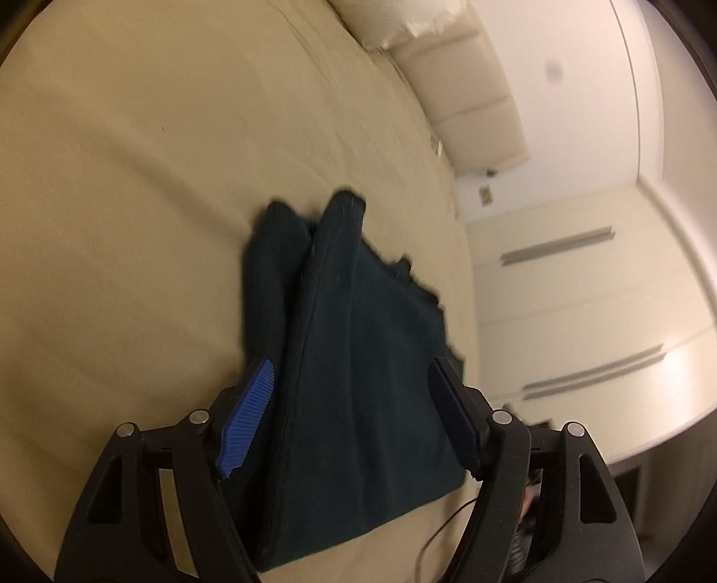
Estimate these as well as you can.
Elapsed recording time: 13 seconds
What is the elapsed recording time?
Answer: The elapsed recording time is 13 seconds.
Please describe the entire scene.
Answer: A dark, bluish garment lies folded on a beige sheet, with the two black fingers of a gripper positioned on either side of it. A padded, light-coloured headboard and part of a pale pillow or cushion appear at the top. To the right are a white wall and pale furniture with long horizontal handles.
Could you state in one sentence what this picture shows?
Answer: The picture shows a black two-fingered gripper held over a dark folded garment on a bed with a beige sheet.
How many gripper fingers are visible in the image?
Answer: Two gripper fingers are visible.
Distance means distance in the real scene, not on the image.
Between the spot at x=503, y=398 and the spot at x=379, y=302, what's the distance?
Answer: 157.5 centimeters
